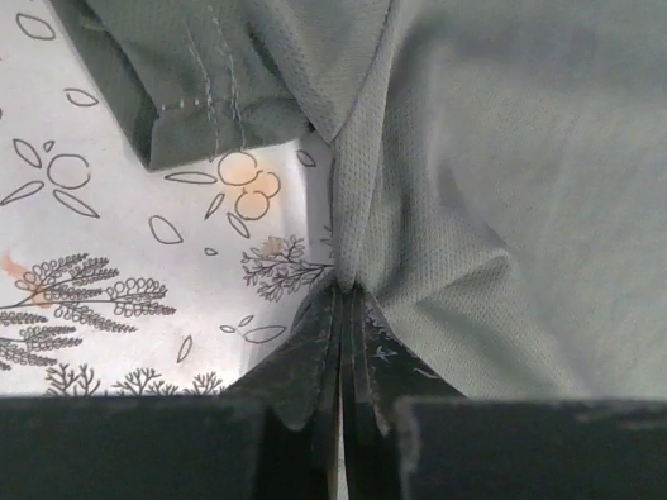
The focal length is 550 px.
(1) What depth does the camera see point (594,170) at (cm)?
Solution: 17.3 cm
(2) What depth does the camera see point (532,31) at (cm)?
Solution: 15.1 cm
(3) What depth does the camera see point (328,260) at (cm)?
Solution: 14.8 cm
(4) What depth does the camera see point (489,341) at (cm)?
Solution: 17.5 cm
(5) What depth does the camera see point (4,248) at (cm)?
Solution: 11.9 cm
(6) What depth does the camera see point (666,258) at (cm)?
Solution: 19.9 cm
